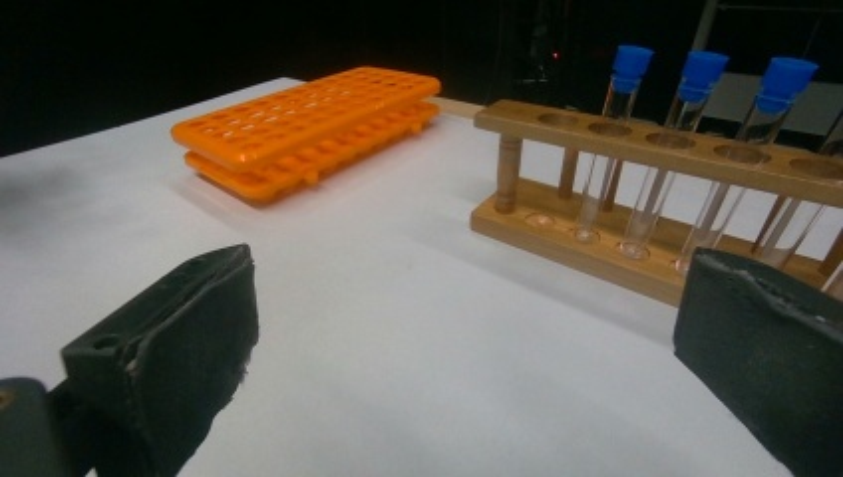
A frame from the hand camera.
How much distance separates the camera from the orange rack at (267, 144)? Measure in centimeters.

33.7 cm

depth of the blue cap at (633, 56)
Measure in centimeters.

21.0 cm

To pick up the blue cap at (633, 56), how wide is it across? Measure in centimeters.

1.5 cm

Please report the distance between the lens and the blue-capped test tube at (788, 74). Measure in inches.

6.9 in

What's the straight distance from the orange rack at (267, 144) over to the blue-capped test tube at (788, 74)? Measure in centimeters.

31.5 cm

